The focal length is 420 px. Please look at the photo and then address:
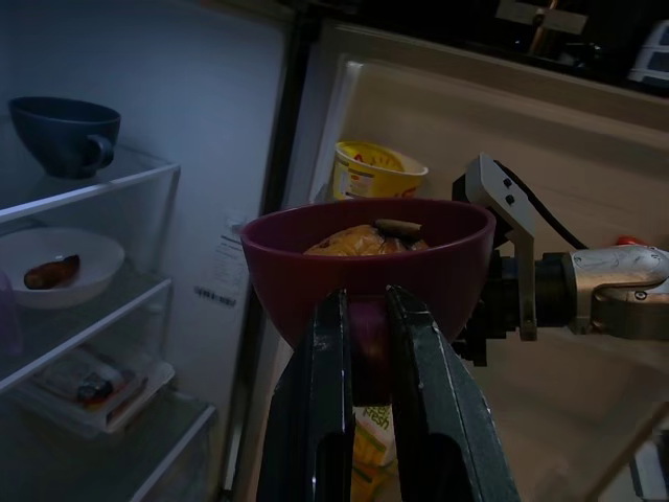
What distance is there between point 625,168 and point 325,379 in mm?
395

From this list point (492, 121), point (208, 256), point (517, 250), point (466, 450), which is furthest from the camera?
point (208, 256)

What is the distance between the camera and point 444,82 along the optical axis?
0.387 meters

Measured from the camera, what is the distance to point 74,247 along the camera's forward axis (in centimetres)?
54.2

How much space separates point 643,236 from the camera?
1.231 ft

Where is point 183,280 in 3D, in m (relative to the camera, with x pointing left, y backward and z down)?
(0.212, -0.587, 0.040)

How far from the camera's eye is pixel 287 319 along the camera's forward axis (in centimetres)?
13.1

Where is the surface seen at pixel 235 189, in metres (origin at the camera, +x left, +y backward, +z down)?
(0.120, -0.511, -0.076)

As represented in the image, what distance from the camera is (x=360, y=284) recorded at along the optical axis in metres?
0.110

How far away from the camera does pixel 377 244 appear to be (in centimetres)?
17.1

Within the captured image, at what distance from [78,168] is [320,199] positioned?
0.239 m

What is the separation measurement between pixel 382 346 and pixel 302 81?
41.8 cm

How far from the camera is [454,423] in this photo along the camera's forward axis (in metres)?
0.065

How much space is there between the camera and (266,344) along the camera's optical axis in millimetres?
594

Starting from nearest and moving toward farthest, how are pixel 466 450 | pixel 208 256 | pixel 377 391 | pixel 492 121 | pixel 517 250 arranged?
pixel 466 450 < pixel 377 391 < pixel 517 250 < pixel 492 121 < pixel 208 256

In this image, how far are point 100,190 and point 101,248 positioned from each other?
15.7 cm

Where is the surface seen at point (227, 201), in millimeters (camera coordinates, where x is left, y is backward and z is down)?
(133, -520, -63)

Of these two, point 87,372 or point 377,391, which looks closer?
point 377,391

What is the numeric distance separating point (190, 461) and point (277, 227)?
2.111 ft

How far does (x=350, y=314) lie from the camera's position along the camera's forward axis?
0.334ft

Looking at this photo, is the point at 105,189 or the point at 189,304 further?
the point at 189,304

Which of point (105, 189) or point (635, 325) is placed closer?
point (635, 325)

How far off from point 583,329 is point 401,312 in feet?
0.762
